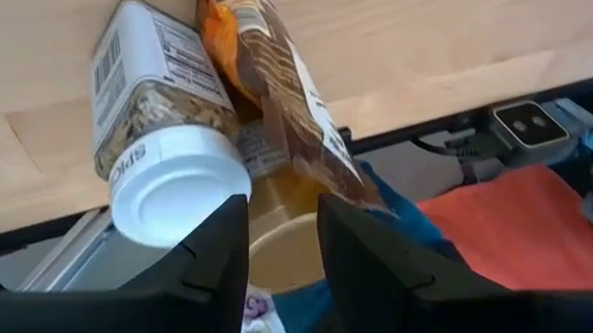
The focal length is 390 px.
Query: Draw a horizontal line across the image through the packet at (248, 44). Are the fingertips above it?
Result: No.
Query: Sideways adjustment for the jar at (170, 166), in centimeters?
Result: left by 3.0
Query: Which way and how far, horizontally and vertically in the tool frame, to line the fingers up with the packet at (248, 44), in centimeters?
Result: left by 0.8 and up by 4.2
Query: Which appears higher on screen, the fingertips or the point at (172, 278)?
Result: The fingertips.
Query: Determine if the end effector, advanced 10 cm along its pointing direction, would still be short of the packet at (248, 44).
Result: No.
